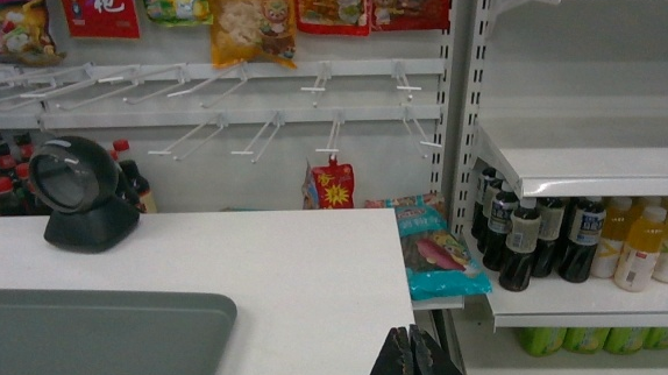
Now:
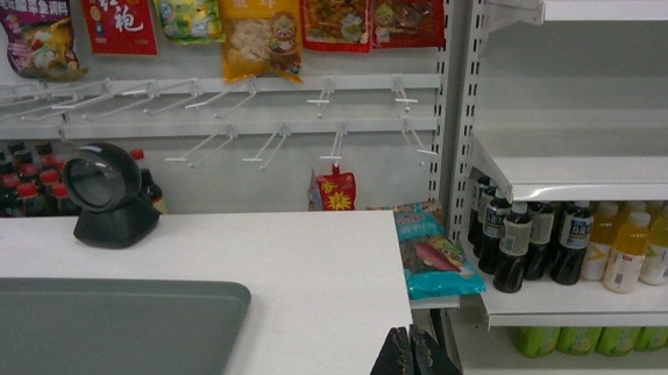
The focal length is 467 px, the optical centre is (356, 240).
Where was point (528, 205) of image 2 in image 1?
[538, 200]
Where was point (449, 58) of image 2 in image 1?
[454, 42]
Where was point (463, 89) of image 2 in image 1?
[468, 75]
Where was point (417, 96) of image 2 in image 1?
[419, 82]
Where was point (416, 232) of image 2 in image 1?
[417, 227]
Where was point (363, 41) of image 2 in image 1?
[362, 23]
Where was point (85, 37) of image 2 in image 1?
[61, 19]
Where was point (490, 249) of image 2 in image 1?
[495, 245]
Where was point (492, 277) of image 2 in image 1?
[498, 275]
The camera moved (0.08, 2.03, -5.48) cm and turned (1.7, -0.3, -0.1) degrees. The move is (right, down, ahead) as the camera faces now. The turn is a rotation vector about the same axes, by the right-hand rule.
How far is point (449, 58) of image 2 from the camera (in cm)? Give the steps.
In image 1: (454, 42)
Lens distortion: small
With the camera's turn undone = (454, 42) rotated by (-1.7, 0.3, 0.1) degrees = (456, 58)
Parallax in x = 456 - 449 = 7 px, too small to triangulate
Depth ≈ 103.8 cm
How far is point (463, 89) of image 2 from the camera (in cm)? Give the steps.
In image 1: (468, 75)
Lens distortion: small
With the camera's turn undone = (468, 75) rotated by (-1.7, 0.3, 0.1) degrees = (470, 90)
Parallax in x = 470 - 463 = 7 px, too small to triangulate
Depth ≈ 106.4 cm
